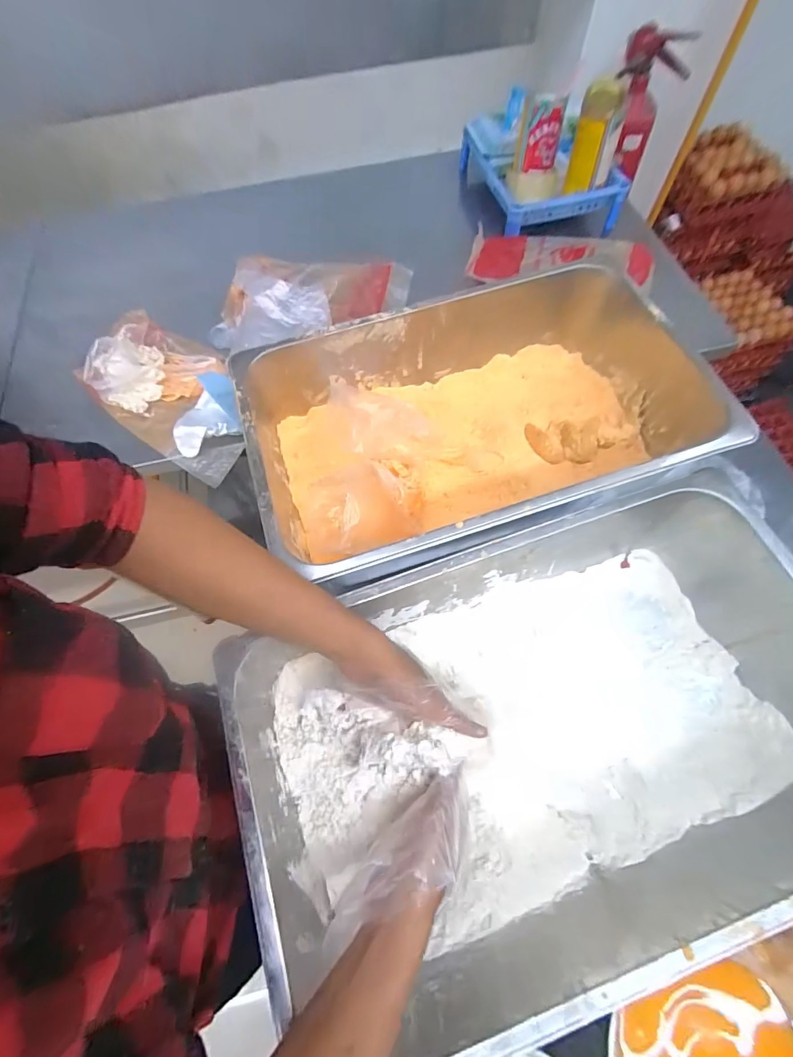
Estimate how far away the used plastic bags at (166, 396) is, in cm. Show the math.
Edges: (94, 341), (242, 452)
Actual size ≈ 30.2 cm
Apparent size = √((242 - 94)² + (452 - 341)²) = 185 px
Focal length ≈ 440 px
Depth = focal length · actual size / apparent size = 440 · 30.2 / 185 = 71.8 cm
